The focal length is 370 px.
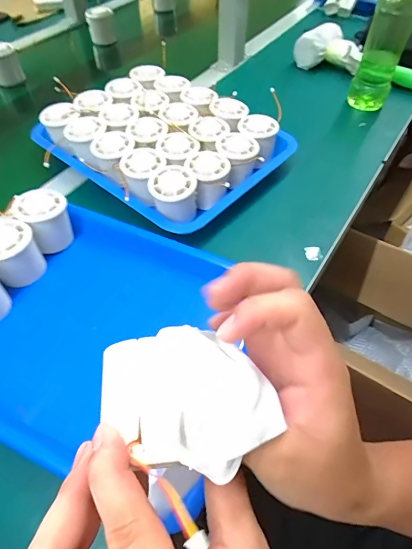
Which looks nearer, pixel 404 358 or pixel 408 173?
pixel 404 358

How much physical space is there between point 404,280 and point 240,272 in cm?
81.4

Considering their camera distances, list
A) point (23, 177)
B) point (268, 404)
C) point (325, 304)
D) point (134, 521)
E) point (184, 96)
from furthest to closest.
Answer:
point (325, 304)
point (23, 177)
point (184, 96)
point (268, 404)
point (134, 521)

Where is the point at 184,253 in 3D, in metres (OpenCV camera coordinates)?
(-0.025, -0.024, 0.423)

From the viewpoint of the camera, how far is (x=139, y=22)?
3.863 feet

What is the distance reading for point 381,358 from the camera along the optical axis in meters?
1.02

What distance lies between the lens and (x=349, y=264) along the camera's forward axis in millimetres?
920

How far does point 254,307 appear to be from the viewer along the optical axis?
0.17m

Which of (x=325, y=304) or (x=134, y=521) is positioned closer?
(x=134, y=521)

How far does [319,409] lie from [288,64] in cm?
74.2

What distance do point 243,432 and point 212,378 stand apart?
0.091 feet

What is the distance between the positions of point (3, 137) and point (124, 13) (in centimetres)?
66.7

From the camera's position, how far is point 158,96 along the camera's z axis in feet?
1.86

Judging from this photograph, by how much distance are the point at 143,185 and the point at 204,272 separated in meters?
0.14

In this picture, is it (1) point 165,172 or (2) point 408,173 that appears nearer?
(1) point 165,172

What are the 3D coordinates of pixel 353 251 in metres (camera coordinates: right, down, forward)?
(0.359, -0.057, 0.899)

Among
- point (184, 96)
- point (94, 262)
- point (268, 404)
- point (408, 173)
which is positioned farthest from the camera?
point (408, 173)

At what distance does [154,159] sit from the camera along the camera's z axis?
47.1 centimetres

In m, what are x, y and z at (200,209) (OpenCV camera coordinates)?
(-0.007, -0.087, 0.494)

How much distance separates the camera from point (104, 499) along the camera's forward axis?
5.59 inches

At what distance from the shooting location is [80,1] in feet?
2.83

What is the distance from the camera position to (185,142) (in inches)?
19.26

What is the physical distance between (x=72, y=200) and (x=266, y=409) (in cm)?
47.4
